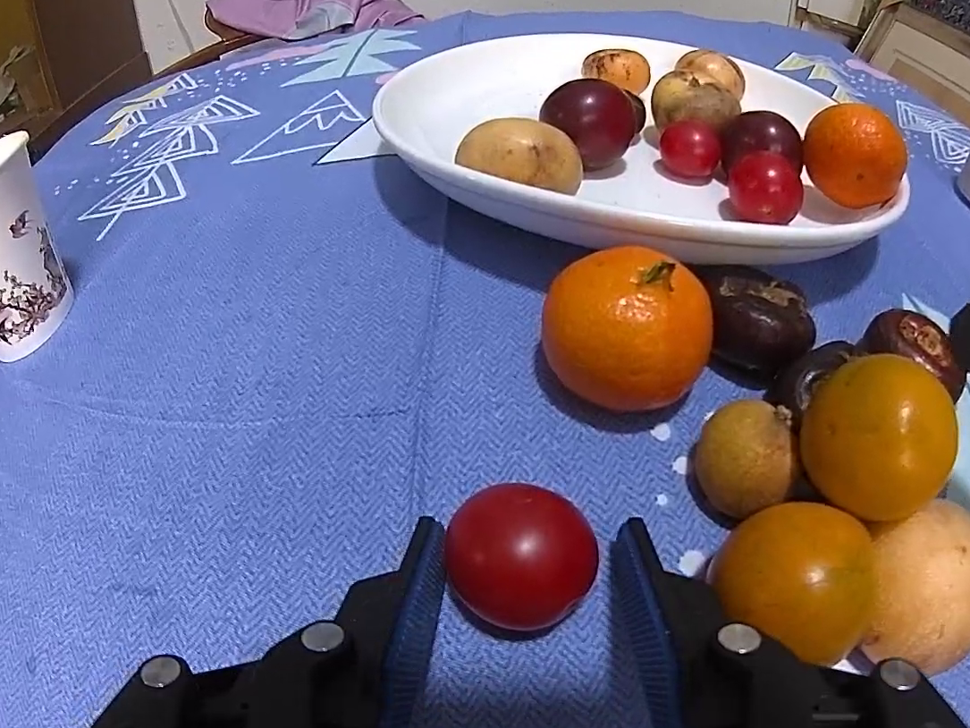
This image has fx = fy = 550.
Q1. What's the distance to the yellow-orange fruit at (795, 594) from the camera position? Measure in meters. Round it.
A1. 0.09 m, roughly.

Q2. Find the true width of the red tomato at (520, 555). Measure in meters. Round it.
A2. Roughly 0.03 m.

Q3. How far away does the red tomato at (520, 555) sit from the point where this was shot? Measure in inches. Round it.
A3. Estimated at 4 in.

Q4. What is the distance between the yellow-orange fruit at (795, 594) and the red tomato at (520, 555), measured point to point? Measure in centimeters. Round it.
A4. It's about 5 cm.

